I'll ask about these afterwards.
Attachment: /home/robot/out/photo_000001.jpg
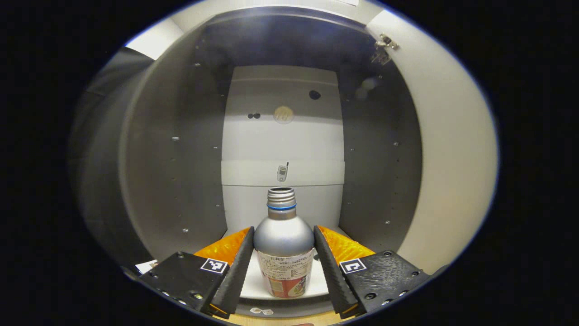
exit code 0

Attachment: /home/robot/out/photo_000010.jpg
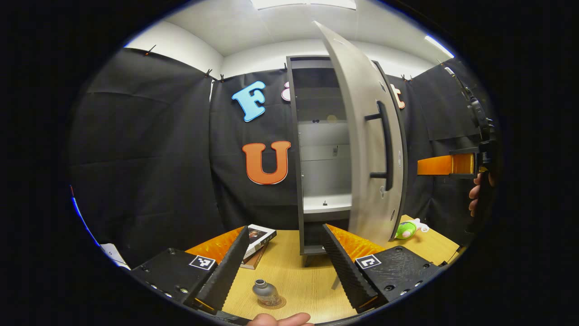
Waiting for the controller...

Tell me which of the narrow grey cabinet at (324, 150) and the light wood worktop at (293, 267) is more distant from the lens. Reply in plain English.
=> I think the narrow grey cabinet.
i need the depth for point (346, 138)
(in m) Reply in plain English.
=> About 0.654 m from the camera.
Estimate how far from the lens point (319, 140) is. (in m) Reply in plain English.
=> About 0.669 m from the camera.
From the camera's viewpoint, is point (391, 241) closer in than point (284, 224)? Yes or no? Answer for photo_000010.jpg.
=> Yes
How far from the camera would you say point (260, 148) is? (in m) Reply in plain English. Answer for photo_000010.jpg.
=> Around 0.887 m.
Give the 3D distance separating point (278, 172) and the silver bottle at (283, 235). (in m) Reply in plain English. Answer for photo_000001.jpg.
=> About 0.273 m, straight-line.
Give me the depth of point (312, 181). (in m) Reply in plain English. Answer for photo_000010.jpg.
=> Somewhere near 0.672 m.
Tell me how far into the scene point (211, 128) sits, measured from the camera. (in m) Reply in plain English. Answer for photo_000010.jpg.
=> 0.873 m from the camera.
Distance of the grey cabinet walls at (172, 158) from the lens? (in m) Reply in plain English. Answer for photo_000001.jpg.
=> 0.156 m from the camera.
